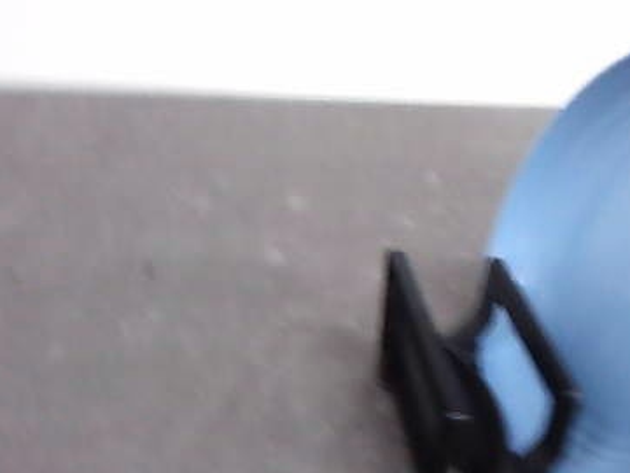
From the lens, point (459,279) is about 50.9 centimetres away.
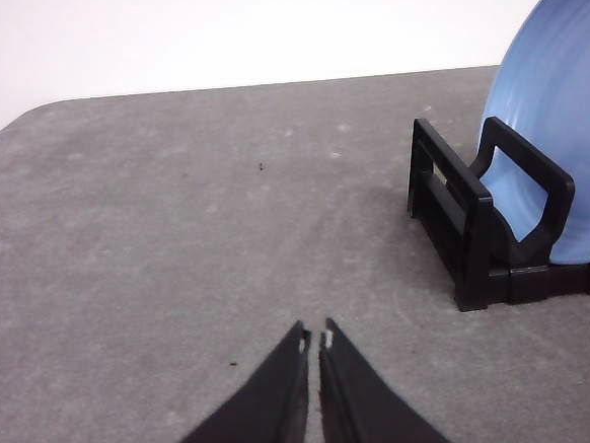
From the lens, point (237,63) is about 69.3 centimetres away.
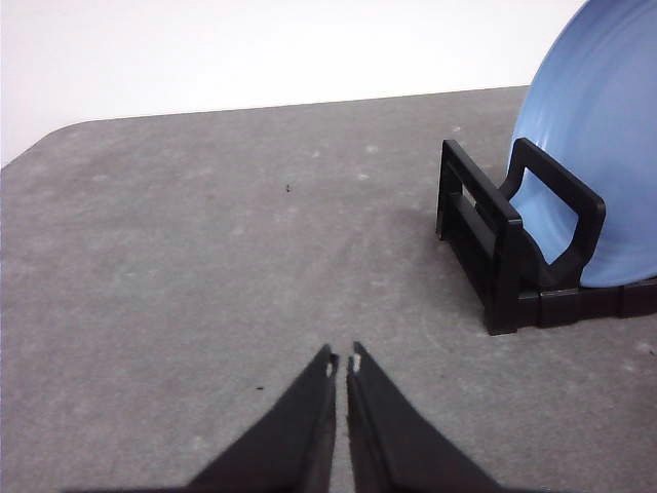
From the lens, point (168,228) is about 41.9 centimetres away.
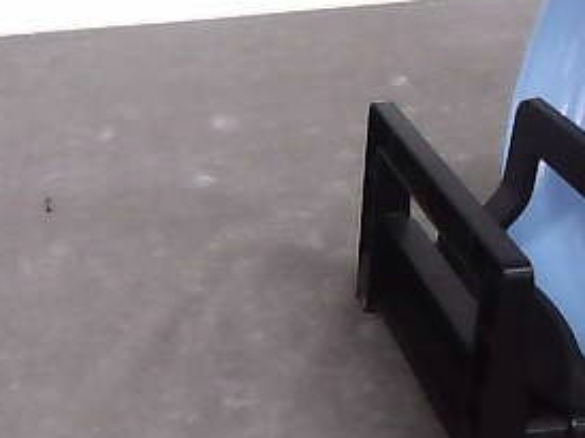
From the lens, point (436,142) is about 51.9 centimetres away.
